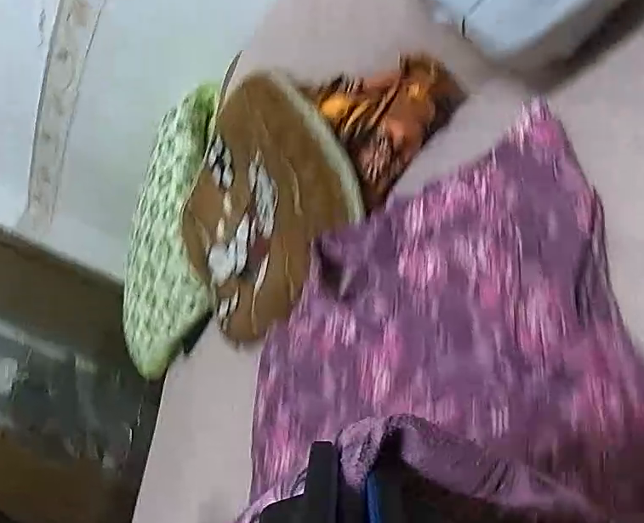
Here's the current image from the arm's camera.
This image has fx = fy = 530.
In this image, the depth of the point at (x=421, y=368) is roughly 35.4 cm.
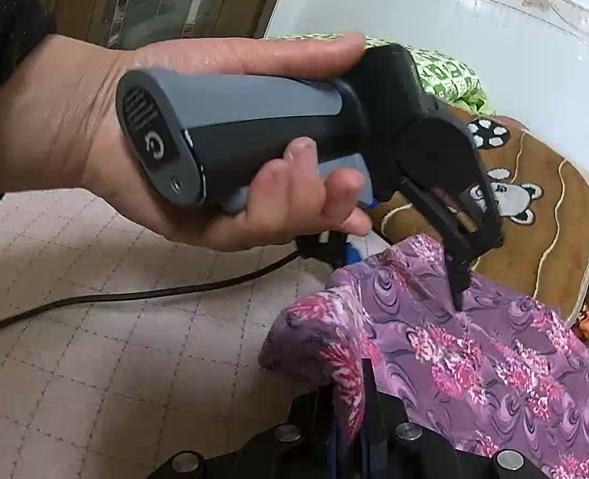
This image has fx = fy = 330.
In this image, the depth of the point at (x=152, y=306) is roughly 17.5 cm.
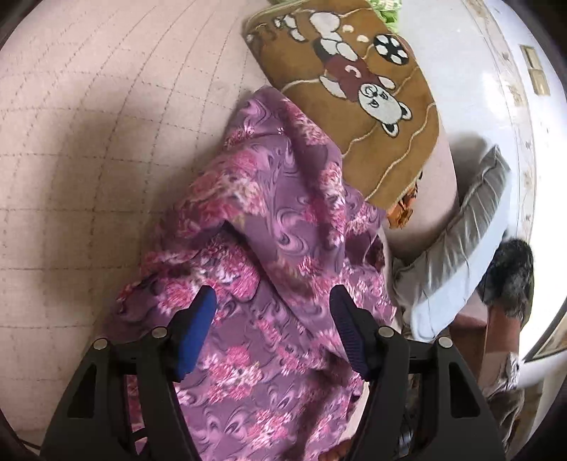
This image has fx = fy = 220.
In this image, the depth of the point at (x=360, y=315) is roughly 8.6 cm.
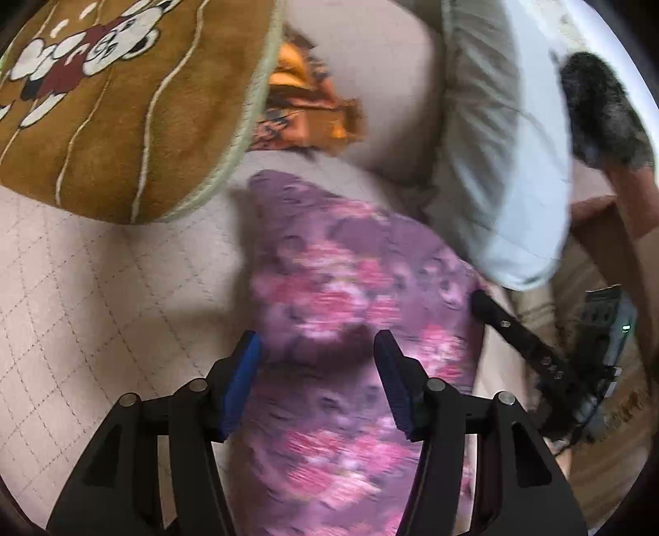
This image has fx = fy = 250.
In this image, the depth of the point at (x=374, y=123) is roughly 26.1 cm.
